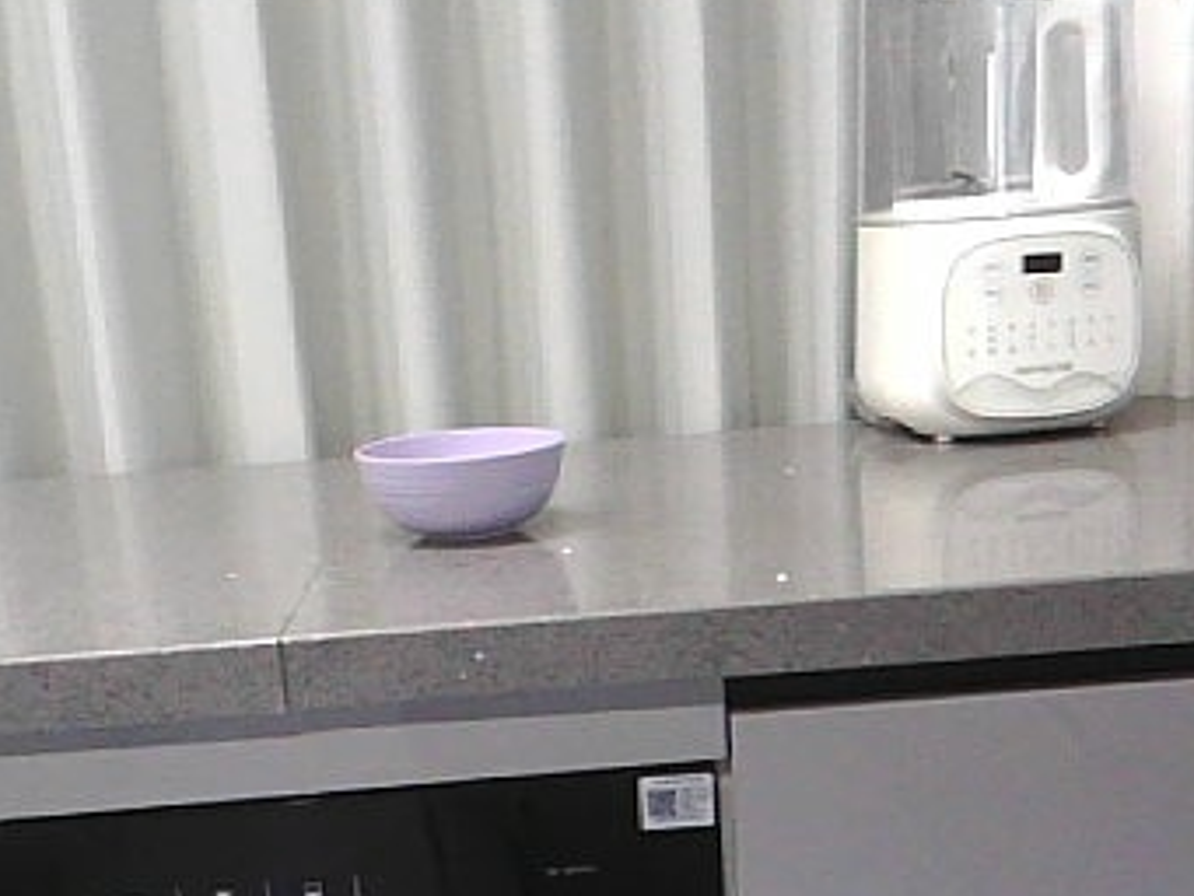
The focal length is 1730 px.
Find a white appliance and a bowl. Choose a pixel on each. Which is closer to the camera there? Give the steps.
White appliance: at (996, 323), depth ≈ 126.4 cm
Bowl: at (474, 481), depth ≈ 103.6 cm
Compare the depths: 103.6 < 126.4
Answer: bowl
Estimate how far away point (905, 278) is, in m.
1.296
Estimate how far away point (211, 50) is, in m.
1.395
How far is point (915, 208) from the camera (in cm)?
130.4
